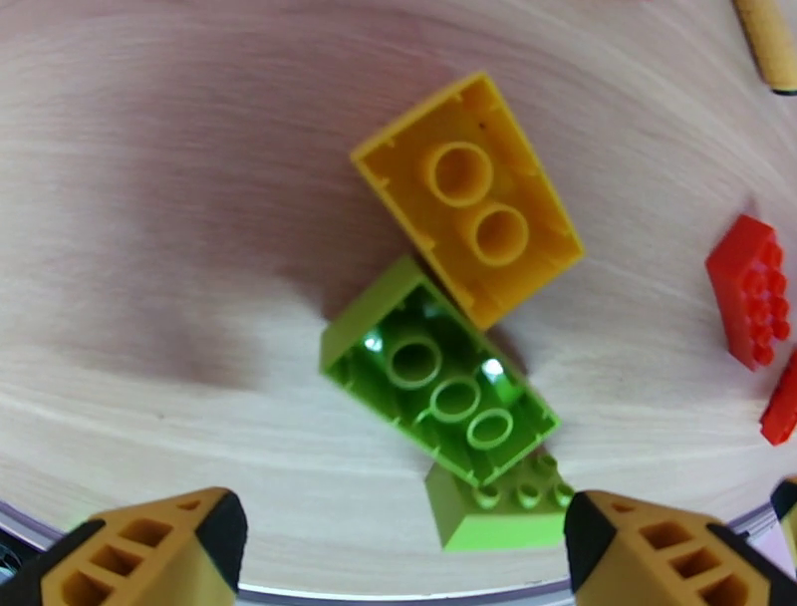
Q1. Suppose the photo is turned upside down. Does the lime green lego located at [399, 350] end up nearer the bottom than the yellow lego located at [454, 168]?
A1. no

Q2. With scissors working up from the picture's bottom, which of the yellow lego located at [454, 168] or the lime green lego located at [399, 350] do they reach first?
A2. the lime green lego

